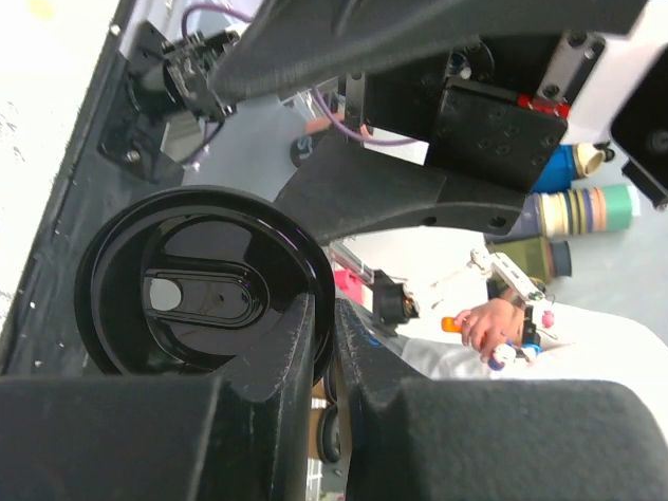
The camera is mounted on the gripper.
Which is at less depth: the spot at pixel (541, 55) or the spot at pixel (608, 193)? spot at pixel (541, 55)
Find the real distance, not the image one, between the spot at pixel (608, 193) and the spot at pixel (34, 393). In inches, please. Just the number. 97.4
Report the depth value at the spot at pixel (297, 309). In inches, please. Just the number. 4.8
